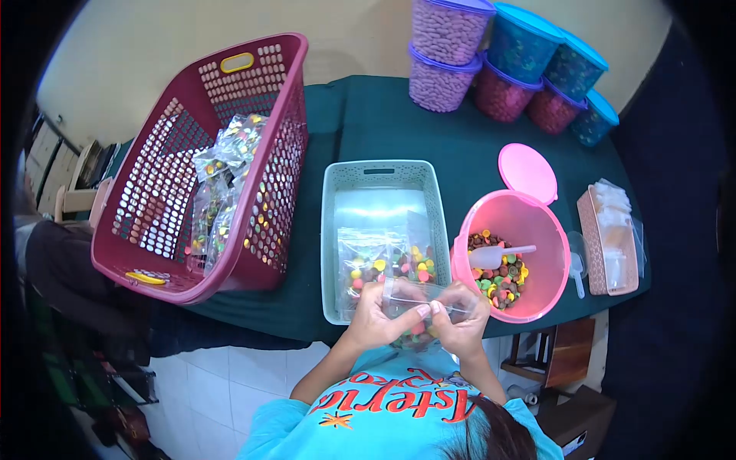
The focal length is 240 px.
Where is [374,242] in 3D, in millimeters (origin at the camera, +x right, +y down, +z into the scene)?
(0, 37, 435)

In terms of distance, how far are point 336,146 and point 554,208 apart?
0.632 meters

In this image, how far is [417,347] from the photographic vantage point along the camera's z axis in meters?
0.294

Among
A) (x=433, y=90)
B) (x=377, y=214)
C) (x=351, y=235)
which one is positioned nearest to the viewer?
(x=351, y=235)

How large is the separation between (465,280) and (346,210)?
1.004 feet

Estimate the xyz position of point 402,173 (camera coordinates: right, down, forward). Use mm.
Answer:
(62, -109, 513)

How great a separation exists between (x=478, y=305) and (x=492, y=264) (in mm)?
234

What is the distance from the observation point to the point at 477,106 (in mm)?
619

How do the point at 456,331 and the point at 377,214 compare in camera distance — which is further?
the point at 377,214

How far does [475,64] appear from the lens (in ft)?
1.592

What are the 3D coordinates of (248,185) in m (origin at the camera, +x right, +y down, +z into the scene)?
(-0.143, -0.042, 0.237)

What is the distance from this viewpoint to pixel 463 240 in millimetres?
315

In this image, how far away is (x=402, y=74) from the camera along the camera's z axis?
26.51 inches

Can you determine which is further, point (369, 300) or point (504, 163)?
point (504, 163)

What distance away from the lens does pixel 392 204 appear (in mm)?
521

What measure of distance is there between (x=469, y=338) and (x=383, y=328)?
93 millimetres

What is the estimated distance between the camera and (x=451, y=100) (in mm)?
586

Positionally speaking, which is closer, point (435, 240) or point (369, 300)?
point (369, 300)

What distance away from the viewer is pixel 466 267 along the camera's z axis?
0.996 ft

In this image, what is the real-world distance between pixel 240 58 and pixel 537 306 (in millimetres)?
861

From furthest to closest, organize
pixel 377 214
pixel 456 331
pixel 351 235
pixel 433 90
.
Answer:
1. pixel 433 90
2. pixel 377 214
3. pixel 351 235
4. pixel 456 331

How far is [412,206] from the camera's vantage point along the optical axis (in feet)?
1.703

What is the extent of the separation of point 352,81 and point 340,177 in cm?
41.7
